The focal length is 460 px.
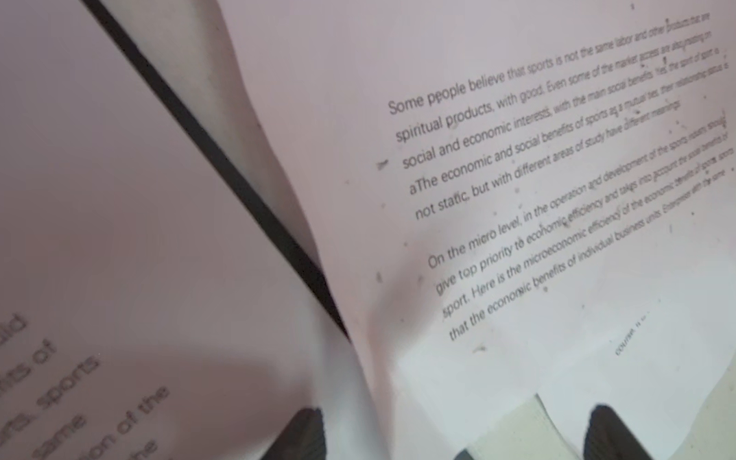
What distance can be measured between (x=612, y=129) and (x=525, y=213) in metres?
0.04

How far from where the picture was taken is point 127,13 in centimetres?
9.0

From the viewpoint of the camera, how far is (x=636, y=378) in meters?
0.16

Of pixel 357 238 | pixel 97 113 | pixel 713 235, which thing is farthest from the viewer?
pixel 713 235

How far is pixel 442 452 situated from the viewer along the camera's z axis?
0.425 feet

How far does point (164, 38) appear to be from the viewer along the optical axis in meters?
0.09

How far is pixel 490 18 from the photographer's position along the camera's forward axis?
0.12 m

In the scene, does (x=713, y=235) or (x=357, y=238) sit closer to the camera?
(x=357, y=238)

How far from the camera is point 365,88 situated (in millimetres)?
107

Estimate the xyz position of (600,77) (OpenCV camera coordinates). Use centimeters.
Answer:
(7.3, -4.5, 13.1)

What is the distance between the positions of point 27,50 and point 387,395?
0.10 meters

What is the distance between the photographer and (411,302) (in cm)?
11.9

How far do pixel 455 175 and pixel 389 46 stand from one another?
35mm

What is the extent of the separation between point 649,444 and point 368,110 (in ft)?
0.51

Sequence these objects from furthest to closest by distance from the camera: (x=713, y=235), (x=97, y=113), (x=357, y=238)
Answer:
(x=713, y=235)
(x=357, y=238)
(x=97, y=113)

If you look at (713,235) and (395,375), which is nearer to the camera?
(395,375)

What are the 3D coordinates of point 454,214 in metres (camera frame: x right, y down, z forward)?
(0.024, -0.004, 0.121)

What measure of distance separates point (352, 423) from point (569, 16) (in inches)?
4.73

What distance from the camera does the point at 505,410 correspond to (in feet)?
0.45

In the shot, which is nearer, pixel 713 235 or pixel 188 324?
pixel 188 324

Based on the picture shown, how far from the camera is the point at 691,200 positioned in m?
0.15

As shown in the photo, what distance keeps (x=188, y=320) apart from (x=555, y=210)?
0.326 ft

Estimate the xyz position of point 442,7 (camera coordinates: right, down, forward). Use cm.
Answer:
(1.9, -5.3, 11.0)
